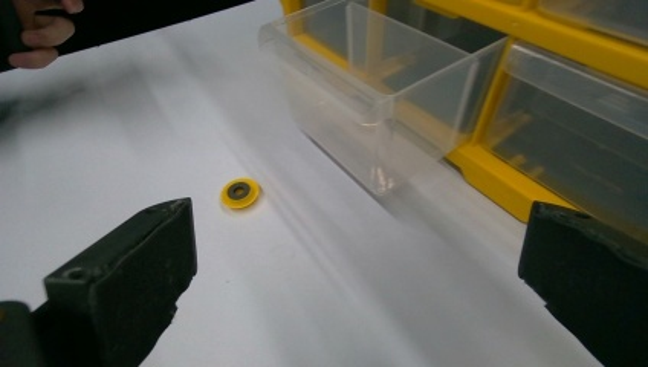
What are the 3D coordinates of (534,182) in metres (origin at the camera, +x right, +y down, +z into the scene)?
(0.142, -0.001, 0.221)

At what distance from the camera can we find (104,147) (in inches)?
12.04

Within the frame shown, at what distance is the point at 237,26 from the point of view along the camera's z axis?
17.97 inches

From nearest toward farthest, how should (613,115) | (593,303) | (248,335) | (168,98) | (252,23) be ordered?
(593,303), (613,115), (248,335), (168,98), (252,23)

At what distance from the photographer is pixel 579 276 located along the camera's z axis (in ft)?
0.213

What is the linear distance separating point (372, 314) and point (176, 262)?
0.464 feet

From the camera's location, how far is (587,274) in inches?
2.49

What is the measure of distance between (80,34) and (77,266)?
548 mm

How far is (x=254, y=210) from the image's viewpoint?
247 mm

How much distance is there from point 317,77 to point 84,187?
0.223 m

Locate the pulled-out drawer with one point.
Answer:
[382,92]

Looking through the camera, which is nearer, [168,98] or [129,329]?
[129,329]

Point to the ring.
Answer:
(239, 191)

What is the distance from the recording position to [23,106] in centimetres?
36.0

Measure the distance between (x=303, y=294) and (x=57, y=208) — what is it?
0.699 ft

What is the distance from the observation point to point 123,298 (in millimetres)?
62

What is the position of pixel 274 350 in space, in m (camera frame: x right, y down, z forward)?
(-0.027, 0.092, 0.183)

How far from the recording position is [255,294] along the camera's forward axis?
0.671 feet

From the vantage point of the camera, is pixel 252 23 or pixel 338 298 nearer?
pixel 338 298
